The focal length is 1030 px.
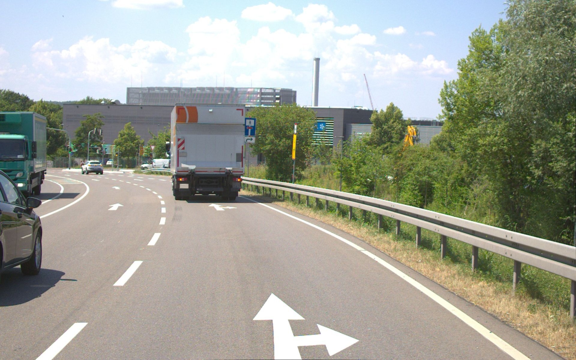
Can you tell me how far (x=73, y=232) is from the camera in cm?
2124

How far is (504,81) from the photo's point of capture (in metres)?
38.9

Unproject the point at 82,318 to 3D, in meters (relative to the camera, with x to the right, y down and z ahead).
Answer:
(-1.98, 1.37, 10.03)

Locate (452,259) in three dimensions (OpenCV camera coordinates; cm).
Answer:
(251, 124, 1548)

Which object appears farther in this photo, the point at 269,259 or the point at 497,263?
the point at 269,259

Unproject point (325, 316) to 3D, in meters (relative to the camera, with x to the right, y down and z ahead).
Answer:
(0.39, 1.41, 10.42)

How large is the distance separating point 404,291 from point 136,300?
324 cm

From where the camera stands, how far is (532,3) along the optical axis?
129 feet

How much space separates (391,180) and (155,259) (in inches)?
2211

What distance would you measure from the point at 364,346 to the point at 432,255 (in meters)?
8.06

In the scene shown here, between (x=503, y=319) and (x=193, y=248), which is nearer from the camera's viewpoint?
(x=503, y=319)

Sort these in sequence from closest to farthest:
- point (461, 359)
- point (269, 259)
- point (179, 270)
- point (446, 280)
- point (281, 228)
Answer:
point (461, 359) < point (446, 280) < point (179, 270) < point (269, 259) < point (281, 228)

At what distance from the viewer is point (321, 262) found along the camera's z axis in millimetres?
15628

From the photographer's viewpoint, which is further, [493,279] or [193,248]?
[193,248]

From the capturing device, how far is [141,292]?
1194cm

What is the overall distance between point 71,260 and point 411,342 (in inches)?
311

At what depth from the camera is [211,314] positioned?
33.8ft

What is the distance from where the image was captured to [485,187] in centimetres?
5438

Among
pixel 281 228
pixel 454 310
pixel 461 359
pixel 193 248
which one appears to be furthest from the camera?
pixel 281 228

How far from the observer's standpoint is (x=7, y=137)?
4025 cm

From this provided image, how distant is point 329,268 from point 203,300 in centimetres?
366

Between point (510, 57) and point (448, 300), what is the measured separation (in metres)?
26.9

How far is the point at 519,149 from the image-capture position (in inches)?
1630
